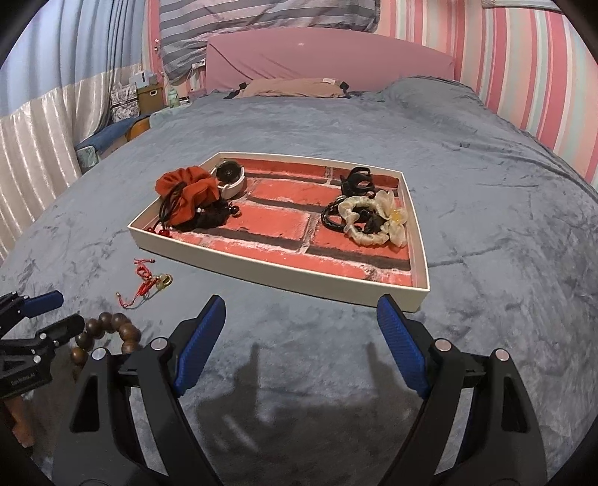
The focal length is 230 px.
I want the one farther from the camera, point <394, 94> or point <407, 348>. point <394, 94>
Estimate how far from the lens point <305, 78> is. Round it. 138cm
What margin of depth does point <337, 185> have over point <280, 285>? Round it. 16cm
How far apart, point to point, are point <240, 84> and point <337, 185>? Round it. 162cm
Now find how far point <280, 285> is from point <305, 78>. Round it. 167cm
Checking: how far is point <240, 84> from my camera right now? Round it. 145cm
How far is point <266, 44> from where the picture was taken? Round it. 127cm
